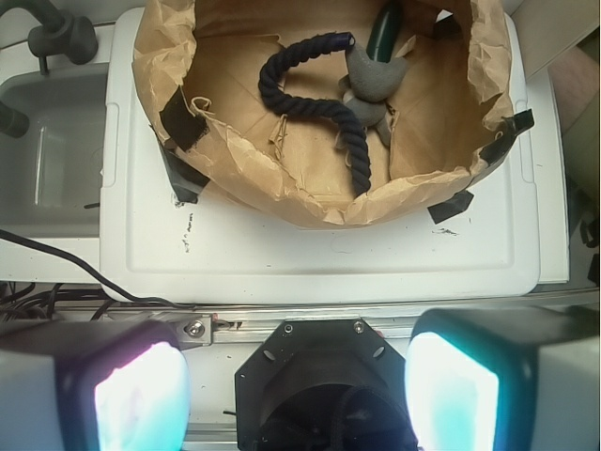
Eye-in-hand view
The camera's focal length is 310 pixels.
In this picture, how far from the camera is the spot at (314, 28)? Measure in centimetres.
roughly 29.3 centimetres
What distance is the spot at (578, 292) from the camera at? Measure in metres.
roughly 0.275 metres
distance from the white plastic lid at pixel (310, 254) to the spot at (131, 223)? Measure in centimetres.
roughly 16.8 centimetres
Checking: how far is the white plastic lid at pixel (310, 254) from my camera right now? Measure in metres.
roughly 0.280 metres
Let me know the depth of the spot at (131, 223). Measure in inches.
roughly 11.2 inches
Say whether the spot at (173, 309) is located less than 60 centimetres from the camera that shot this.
yep
